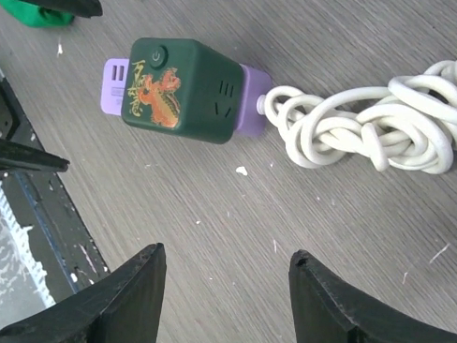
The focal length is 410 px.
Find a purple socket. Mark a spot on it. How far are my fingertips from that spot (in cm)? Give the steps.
Where the fingertips would meet: pixel (225, 258), depth ≈ 14.9 cm
Purple socket: pixel (255, 86), depth ≈ 28.7 cm
Ahead = object depth − fingertip depth = 28.7 − 14.9 = 13.8 cm
Right of the fingertips ≈ 1.8 cm
Down from the fingertips ≈ -10.5 cm
Total distance = √(ahead² + right² + down²) = √(13.8² + 1.8² + (-10.5)²) = 17.4 cm
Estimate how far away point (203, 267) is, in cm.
35.2
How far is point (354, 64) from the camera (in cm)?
26.9
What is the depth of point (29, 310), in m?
0.513
